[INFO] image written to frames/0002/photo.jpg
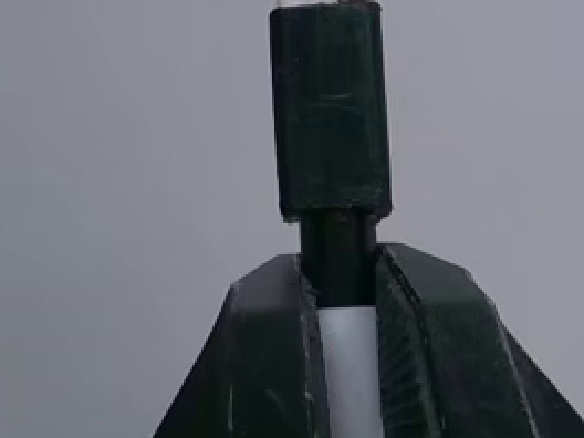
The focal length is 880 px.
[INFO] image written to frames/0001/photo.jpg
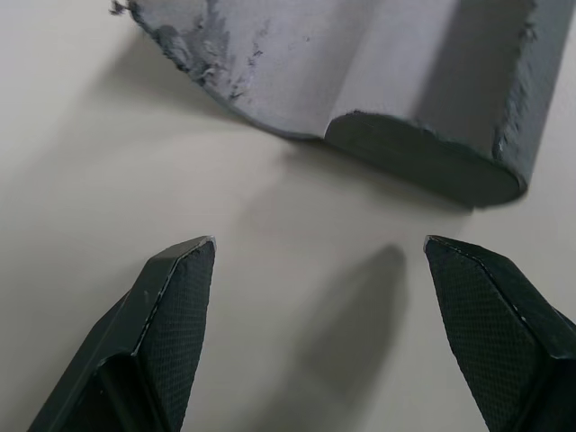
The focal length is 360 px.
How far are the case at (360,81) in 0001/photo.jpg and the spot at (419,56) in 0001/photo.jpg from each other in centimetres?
2.0
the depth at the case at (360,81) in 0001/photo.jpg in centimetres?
11.6
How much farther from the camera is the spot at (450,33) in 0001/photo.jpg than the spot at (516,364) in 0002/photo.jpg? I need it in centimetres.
4.0
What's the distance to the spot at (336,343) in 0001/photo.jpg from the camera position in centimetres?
10.0
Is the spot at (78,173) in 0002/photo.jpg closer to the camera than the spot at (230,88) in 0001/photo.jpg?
No.
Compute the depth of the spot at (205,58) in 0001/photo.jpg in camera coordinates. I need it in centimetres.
11.1
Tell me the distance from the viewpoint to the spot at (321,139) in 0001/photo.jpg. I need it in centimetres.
11.6
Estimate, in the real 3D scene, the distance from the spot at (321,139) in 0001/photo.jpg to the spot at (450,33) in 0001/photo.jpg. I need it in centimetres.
5.3
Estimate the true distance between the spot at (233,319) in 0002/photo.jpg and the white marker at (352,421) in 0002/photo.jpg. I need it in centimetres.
2.4
